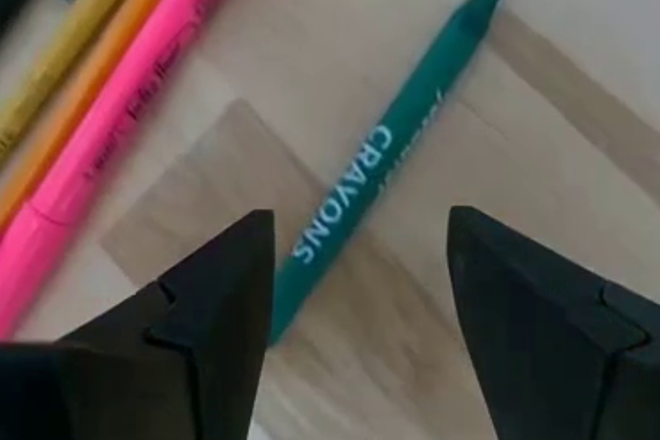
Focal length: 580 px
Distance from the claw tips to the green crayon at (383, 167) is estimated at 15 mm.
The gripper is lined up with the pink highlighter at (120, 131) once it moves 52 mm to the left and 13 mm up.
The forward distance from the fingertips along the gripper's pointing direction to the pink highlighter at (120, 131) is 22 mm.
